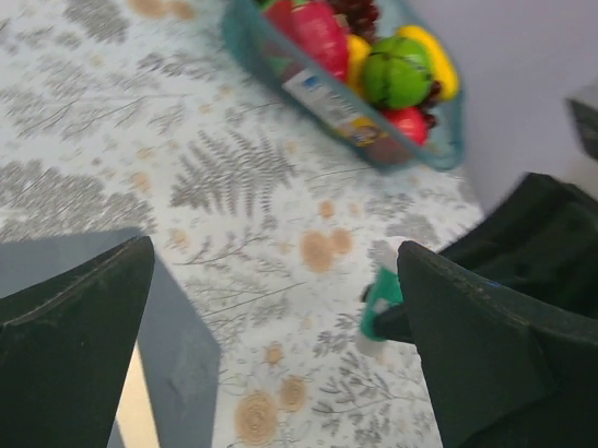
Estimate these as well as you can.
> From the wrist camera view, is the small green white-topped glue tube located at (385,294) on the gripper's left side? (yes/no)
no
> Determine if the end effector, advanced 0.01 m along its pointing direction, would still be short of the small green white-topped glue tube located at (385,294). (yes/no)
yes
